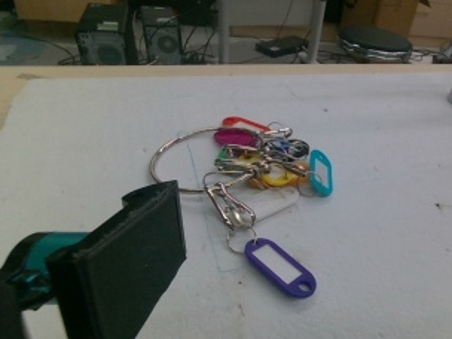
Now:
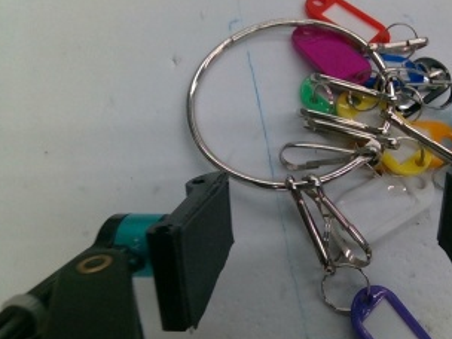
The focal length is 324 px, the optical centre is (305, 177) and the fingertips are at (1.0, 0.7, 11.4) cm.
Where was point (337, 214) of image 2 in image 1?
[234, 200]
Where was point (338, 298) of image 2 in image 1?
[238, 246]
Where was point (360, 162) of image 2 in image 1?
[247, 176]
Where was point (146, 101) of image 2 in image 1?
[126, 167]
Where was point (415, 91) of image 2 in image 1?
[284, 150]
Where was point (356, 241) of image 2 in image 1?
[244, 210]
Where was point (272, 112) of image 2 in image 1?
[201, 168]
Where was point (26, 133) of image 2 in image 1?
[51, 184]
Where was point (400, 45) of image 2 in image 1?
[274, 132]
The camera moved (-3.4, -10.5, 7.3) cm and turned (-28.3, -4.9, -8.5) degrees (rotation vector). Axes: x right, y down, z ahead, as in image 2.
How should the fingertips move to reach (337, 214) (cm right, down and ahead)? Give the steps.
Same point in image 1: (234, 200)
Lens distortion: small
Without the rotation = (234, 200) rotated by (28.3, 4.9, 8.5) degrees = (267, 22)
Disparity in y = 22 - 214 = -192 px
Pixels from centre = 22 - 177 = -155 px
Depth = (focal length * move down - pixels from centre * move ahead) / disparity = (324 * (-10.5) - (-155) * 7.3) / (-192) = (-3402 - (-1131.5)) / (-192) = -2270.5 / (-192) = 11.8 cm
Right of the camera = (x - centre x) * depth / focal length = (337 - 305) * 11.8 / 324 = 1.2 cm
Down from the camera = (y - centre y) * depth / focal length = (214 - 177) * 11.8 / 324 = 1.3 cm
From the fingertips = (right, down, depth) - fingertips = (1.2, 1.3, 11.8) - (1.0, 0.7, 11.4) = (0.2, 0.6, 0.4) cm
Between the fingers? yes
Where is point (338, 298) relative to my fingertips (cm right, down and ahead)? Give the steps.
Same point in image 1: (238, 246)
Lens distortion: small
Without the rotation = (238, 246) rotated by (28.3, 4.9, 8.5) degrees = (268, 74)
Disparity in y = 74 - 298 = -224 px
Pixels from centre = 74 - 177 = -103 px
Depth = (focal length * move down - pixels from centre * move ahead) / disparity = (324 * (-10.5) - (-103) * 7.3) / (-224) = (-3402 - (-751.9)) / (-224) = -2650.1 / (-224) = 11.8 cm
Right of the camera = (x - centre x) * depth / focal length = (338 - 305) * 11.8 / 324 = 1.2 cm
Down from the camera = (y - centre y) * depth / focal length = (298 - 177) * 11.8 / 324 = 4.4 cm
From the fingertips = (right, down, depth) - fingertips = (1.2, 4.4, 11.8) - (1.0, 0.7, 11.4) = (0.2, 3.7, 0.4) cm
Between the fingers? no
